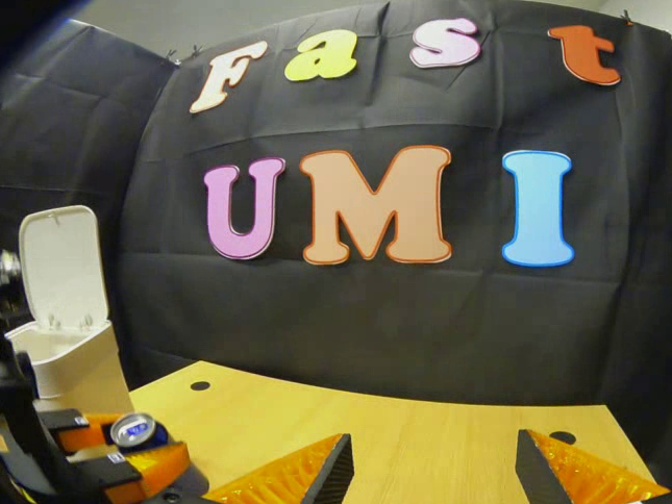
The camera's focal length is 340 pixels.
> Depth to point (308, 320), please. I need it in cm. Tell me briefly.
Measured from the camera, point (308, 320) is 85.2 centimeters away.
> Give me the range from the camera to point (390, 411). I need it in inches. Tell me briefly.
Point (390, 411) is at a depth of 24.4 inches.
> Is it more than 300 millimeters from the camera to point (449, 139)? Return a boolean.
True
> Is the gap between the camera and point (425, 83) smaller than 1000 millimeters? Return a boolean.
True
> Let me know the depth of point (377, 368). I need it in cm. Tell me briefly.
In this image, the depth of point (377, 368) is roughly 77.1 centimeters.
